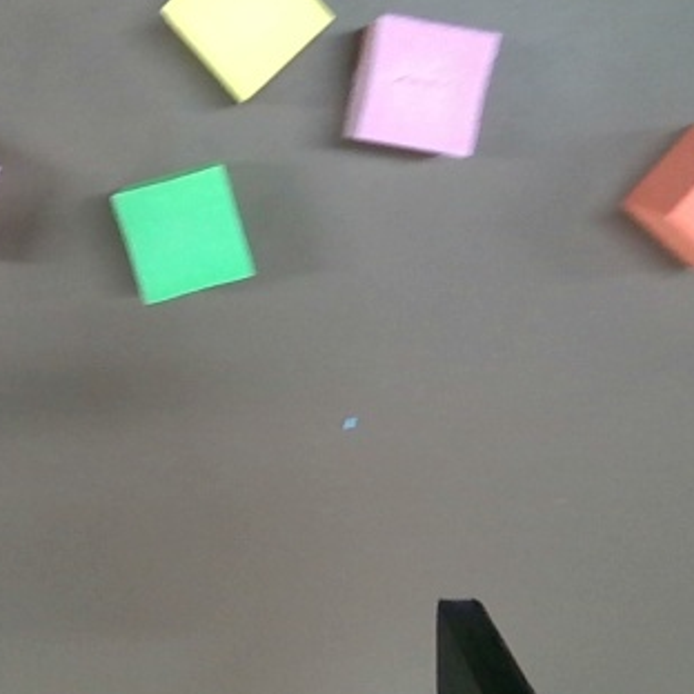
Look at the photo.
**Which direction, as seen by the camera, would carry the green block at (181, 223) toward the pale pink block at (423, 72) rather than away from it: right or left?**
Right.

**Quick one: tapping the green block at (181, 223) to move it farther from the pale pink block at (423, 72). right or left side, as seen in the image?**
Right.

